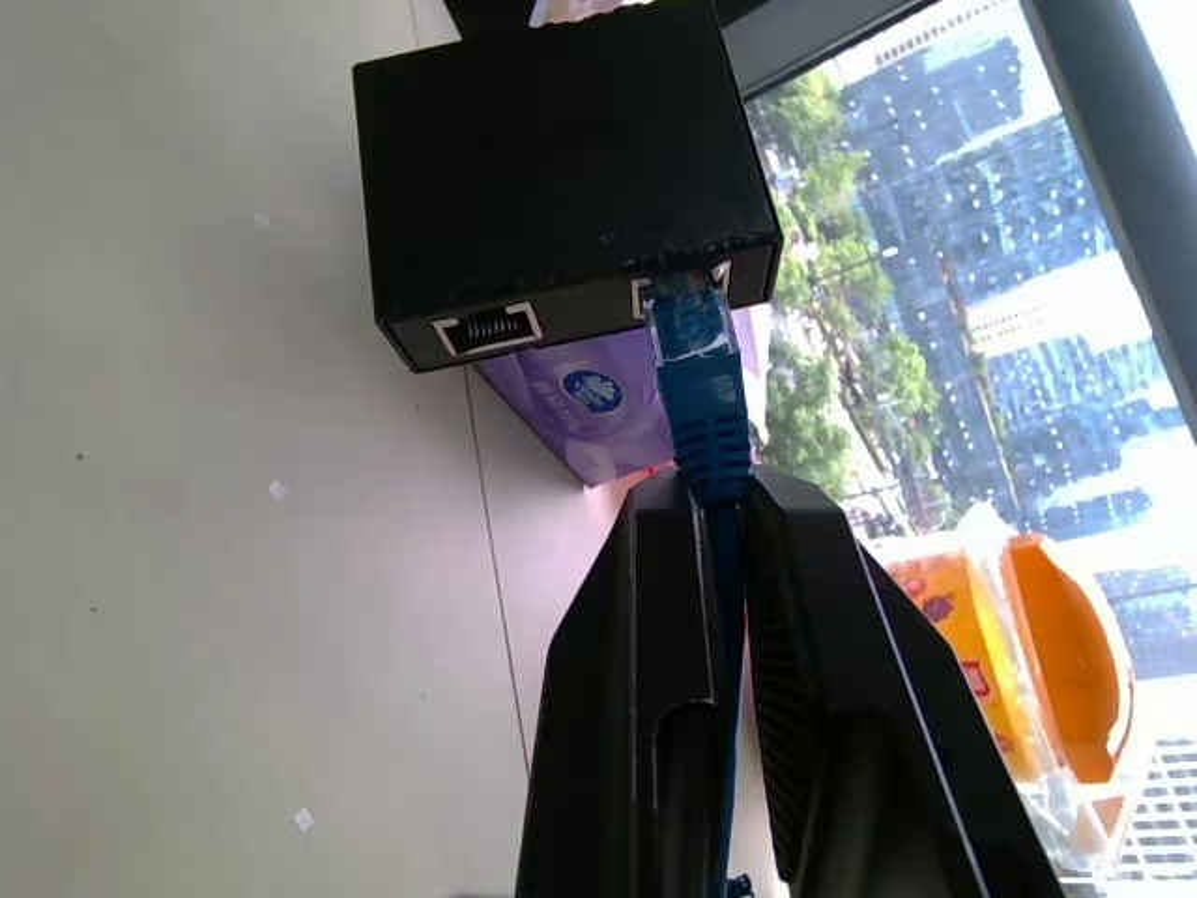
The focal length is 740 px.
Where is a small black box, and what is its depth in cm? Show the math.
Pixel: (547, 167)
Opposite edges: (368, 221), (752, 142)
Apparent size = √((752 - 368)² + (221 - 142)²) = 392 px
Actual size ≈ 5.5 cm
Distance from the camera = focal length · actual size / apparent size = 740 · 5.5 / 392 = 10.4 cm
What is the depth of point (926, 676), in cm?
6.4
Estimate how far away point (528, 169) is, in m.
0.104
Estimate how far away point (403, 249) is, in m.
0.102
